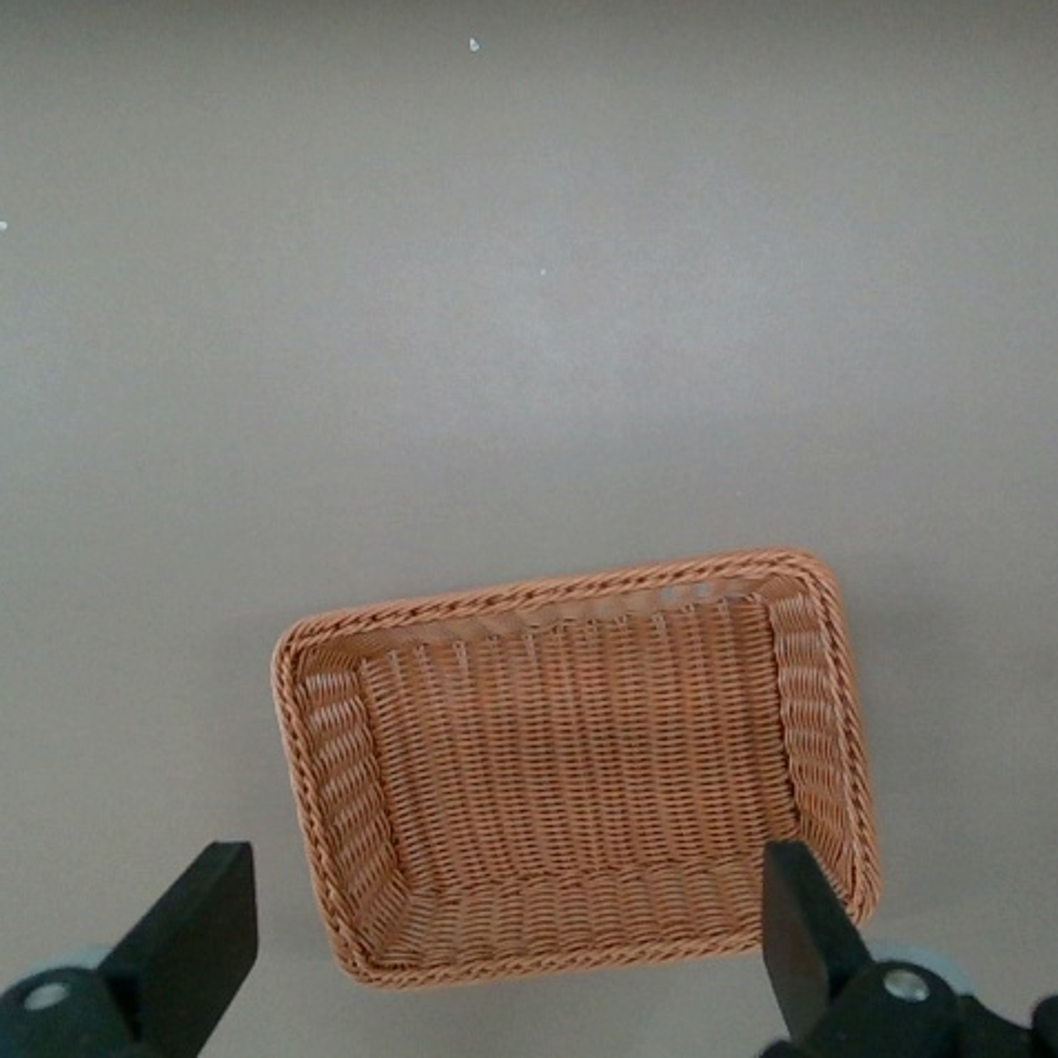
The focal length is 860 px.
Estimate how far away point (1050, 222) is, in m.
0.52
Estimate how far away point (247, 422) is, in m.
0.57
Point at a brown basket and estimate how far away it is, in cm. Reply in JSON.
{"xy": [551, 770], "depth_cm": 57.1}
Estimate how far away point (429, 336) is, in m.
0.55
